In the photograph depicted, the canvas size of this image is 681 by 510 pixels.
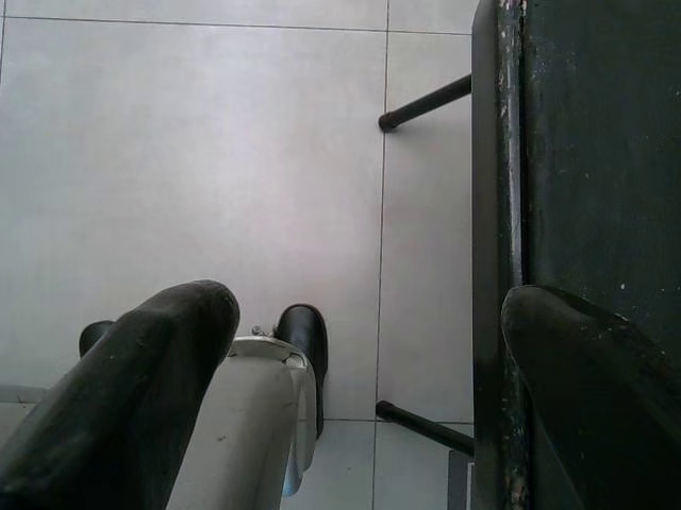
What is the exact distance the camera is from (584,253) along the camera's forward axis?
0.615 feet

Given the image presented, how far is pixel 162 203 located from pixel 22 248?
0.683ft

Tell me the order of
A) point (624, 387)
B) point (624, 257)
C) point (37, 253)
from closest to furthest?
point (624, 387), point (624, 257), point (37, 253)

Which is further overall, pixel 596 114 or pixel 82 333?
pixel 82 333

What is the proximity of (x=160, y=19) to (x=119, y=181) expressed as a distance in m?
0.241

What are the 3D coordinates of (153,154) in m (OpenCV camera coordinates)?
(-0.270, -0.138, 0.620)

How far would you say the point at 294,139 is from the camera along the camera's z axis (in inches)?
24.72

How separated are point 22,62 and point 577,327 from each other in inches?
31.02

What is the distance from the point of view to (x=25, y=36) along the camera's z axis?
2.025 feet

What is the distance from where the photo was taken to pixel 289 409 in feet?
0.748

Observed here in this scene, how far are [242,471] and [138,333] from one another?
0.352ft

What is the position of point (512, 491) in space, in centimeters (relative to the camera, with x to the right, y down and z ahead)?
(7.1, 10.0, 17.7)

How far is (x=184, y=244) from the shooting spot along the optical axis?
62.2 cm

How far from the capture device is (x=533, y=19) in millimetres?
201

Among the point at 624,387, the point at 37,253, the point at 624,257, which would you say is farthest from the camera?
the point at 37,253

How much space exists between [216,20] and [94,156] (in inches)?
10.41

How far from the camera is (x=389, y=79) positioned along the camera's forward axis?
631 millimetres

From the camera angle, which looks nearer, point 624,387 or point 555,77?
point 624,387

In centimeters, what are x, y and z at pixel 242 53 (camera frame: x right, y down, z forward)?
(-14.4, -28.6, 62.5)

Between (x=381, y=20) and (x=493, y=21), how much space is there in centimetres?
47.9

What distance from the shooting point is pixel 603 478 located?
2.68 inches

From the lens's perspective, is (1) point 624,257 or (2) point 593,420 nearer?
(2) point 593,420

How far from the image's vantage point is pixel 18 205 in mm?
616
